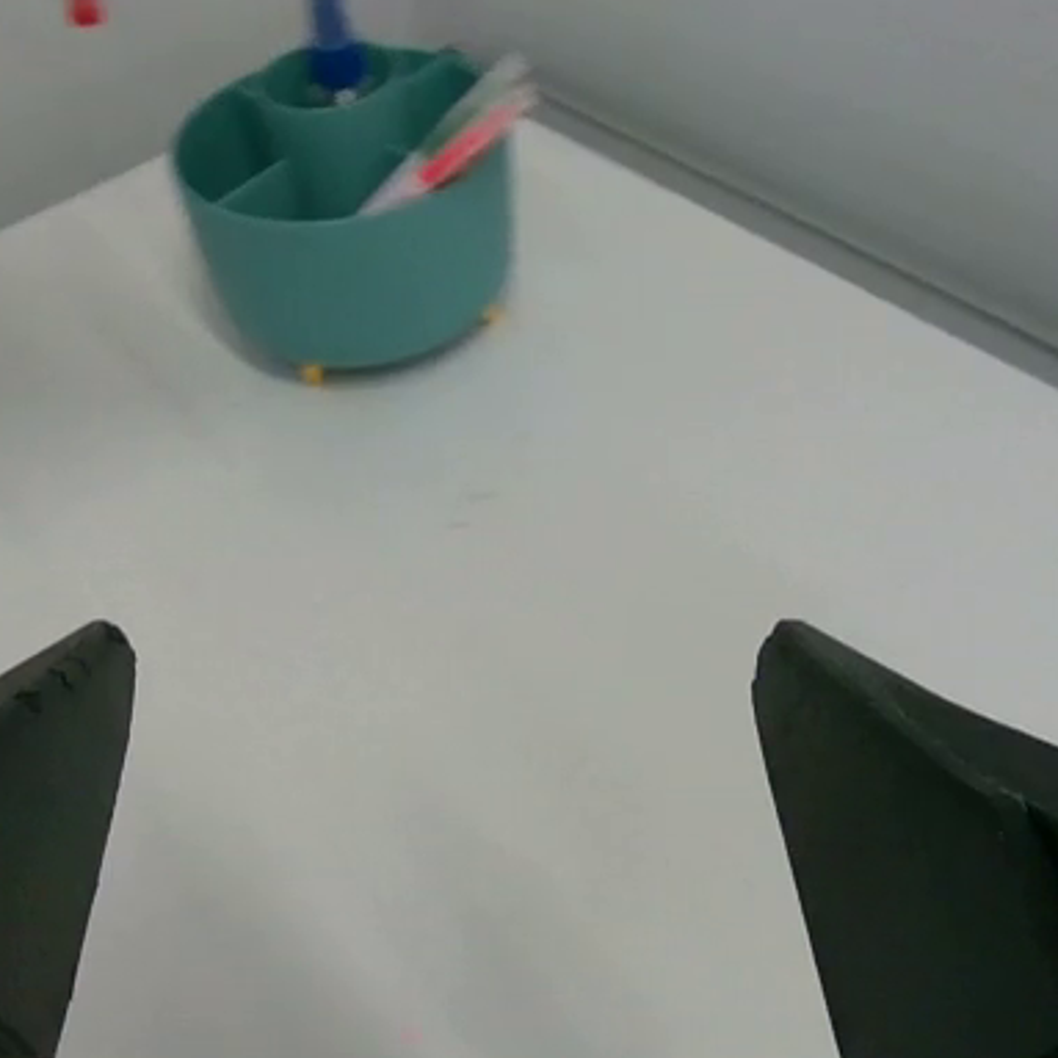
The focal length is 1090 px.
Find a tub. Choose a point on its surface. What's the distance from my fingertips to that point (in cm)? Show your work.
Where the fingertips would meet: at (443, 658), depth ~ 14.9 cm
Tub: at (349, 230), depth ~ 42.7 cm
Ahead = object depth - fingertip depth = 42.7 - 14.9 = 27.8 cm
Right of the fingertips ~ -4.1 cm
Down from the fingertips ~ -12.4 cm
Distance = sqrt(ahead**2 + right**2 + down**2) = sqrt(27.8**2 + (-4.1)**2 + (-12.4)**2) = 30.7 cm
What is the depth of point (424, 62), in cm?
50.5
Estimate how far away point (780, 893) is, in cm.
32.4
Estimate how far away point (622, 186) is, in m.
0.594
